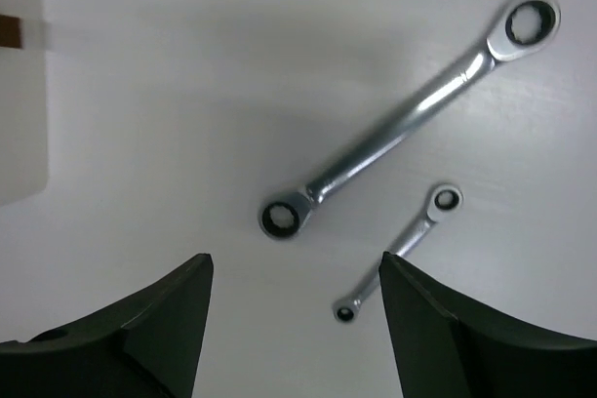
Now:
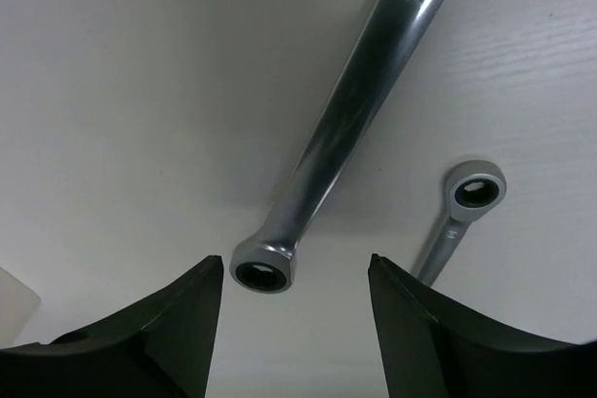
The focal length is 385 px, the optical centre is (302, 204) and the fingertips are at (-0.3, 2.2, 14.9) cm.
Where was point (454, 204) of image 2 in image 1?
[432, 205]
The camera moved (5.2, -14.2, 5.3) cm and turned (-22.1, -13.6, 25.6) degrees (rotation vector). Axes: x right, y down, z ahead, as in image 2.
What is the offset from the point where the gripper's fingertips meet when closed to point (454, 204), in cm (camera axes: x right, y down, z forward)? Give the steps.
Same point in image 1: (432, 205)
Lens distortion: small
Without the rotation = (432, 205) rotated by (22.1, 13.6, -25.6) degrees = (512, -54)
Parallax in y = -54 - 204 = -258 px
Pixels from centre = -54 - 204 = -258 px
Depth = (focal length * move down - pixels from centre * move ahead) / parallax = (385 * (-14.2) - (-258) * 5.3) / (-258) = (-5467 - (-1367.4)) / (-258) = -4099.6 / (-258) = 15.9 cm
Right of the camera = (x - centre x) * depth / focal length = (454 - 302) * 15.9 / 385 = 6.3 cm
Down from the camera = (y - centre y) * depth / focal length = (204 - 204) * 15.9 / 385 = 0.0 cm
Offset = (right, down, depth) - fingertips = (6.3, 0.0, 15.9) - (-0.3, 2.2, 14.9) = (6.6, -2.2, 1.0) cm
Between the fingers? no
